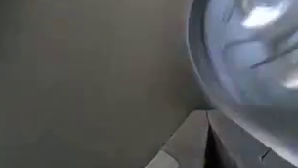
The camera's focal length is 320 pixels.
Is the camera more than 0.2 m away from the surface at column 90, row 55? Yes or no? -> No.
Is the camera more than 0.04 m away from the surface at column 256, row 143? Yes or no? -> Yes.
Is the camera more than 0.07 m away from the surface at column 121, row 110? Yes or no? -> Yes.
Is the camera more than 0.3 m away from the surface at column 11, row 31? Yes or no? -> No.
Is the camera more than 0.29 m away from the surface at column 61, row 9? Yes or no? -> No.
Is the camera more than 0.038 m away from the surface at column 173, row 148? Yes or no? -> Yes.
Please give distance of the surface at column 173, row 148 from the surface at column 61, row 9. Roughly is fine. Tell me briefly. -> Straight line: 0.10 m.
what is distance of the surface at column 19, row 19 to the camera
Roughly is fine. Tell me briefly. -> I'd estimate 0.14 m.
